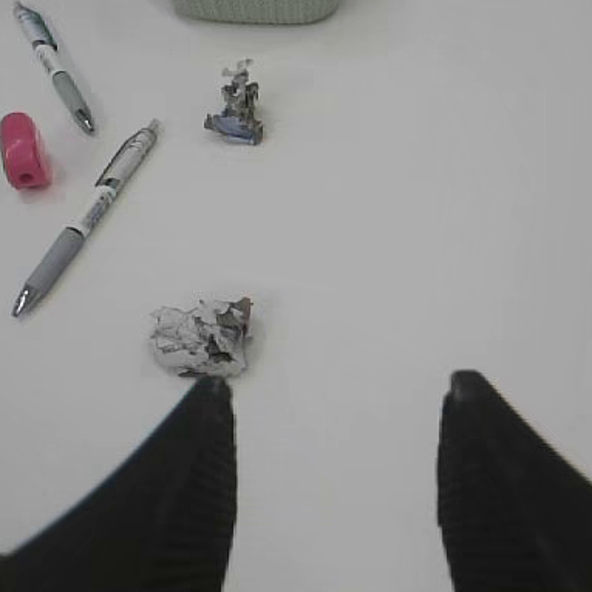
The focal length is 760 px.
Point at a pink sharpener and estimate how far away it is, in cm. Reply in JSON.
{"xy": [23, 156], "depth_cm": 41.9}
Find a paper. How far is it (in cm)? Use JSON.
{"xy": [200, 342], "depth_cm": 35.3}
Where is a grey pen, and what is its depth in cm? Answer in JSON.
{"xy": [133, 150], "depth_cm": 45.1}
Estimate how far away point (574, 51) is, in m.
0.526
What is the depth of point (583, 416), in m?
0.362
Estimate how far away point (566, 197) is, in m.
0.444
